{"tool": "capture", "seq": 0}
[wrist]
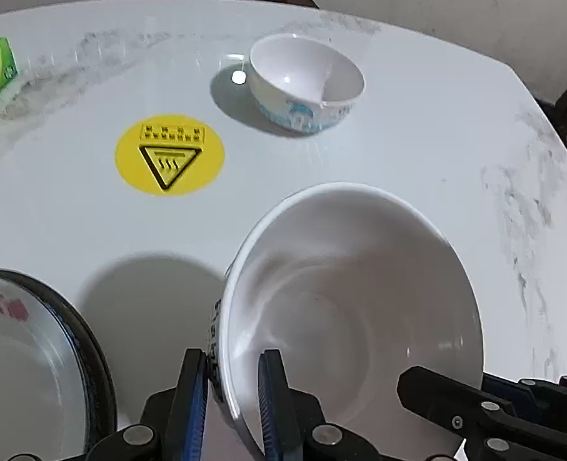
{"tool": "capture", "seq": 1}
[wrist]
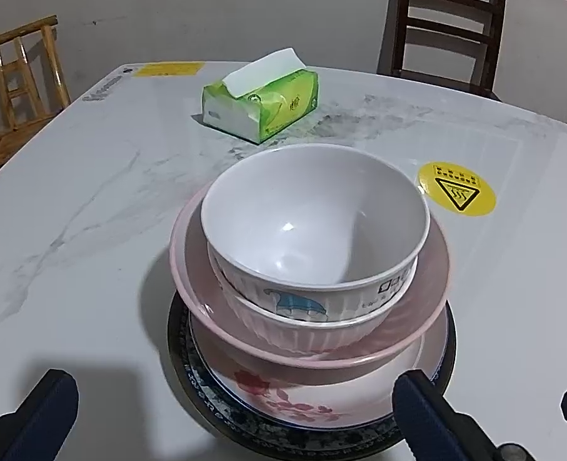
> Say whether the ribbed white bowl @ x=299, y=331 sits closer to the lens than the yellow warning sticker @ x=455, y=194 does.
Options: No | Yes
Yes
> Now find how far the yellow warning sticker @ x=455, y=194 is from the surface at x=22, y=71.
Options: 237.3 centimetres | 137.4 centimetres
137.4 centimetres
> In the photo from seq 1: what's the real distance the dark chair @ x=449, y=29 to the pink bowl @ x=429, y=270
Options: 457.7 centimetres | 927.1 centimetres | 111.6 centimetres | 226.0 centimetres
111.6 centimetres
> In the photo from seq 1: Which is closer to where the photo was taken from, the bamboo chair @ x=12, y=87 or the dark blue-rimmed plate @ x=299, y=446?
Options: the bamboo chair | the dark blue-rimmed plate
the dark blue-rimmed plate
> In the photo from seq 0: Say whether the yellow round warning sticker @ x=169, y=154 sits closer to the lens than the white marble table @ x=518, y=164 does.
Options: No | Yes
Yes
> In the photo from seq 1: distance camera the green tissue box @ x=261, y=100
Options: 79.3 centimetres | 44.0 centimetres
44.0 centimetres
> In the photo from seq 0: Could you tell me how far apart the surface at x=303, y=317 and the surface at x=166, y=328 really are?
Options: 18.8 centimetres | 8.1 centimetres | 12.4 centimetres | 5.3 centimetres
12.4 centimetres
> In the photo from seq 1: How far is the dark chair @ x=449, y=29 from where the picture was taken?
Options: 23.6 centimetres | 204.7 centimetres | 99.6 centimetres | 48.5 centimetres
99.6 centimetres
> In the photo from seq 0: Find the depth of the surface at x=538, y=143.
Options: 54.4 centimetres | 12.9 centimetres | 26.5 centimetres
54.4 centimetres
